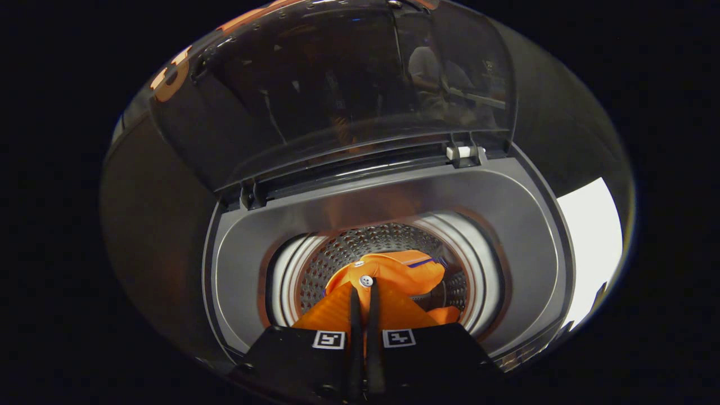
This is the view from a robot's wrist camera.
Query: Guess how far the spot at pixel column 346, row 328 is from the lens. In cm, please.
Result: 7.8 centimeters
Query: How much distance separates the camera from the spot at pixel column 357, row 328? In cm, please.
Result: 8.0 centimeters
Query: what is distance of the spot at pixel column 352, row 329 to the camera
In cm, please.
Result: 7.8 centimeters
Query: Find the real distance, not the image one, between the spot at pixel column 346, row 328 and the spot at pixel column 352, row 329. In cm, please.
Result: 0.4 centimeters
